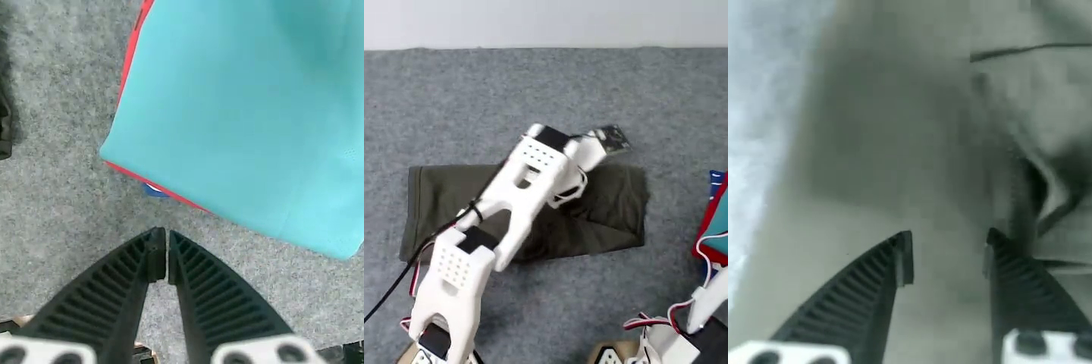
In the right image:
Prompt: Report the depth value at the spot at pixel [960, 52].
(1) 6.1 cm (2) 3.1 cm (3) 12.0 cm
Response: 3

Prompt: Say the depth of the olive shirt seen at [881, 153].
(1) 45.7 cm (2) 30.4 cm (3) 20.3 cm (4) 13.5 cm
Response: 4

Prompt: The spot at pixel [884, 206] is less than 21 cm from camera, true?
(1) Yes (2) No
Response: 1

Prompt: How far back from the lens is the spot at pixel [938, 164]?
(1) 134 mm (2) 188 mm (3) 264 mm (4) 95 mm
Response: 1

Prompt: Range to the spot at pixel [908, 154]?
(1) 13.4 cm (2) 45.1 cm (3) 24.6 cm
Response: 1

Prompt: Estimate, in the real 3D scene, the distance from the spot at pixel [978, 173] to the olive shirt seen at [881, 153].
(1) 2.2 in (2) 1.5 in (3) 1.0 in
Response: 2

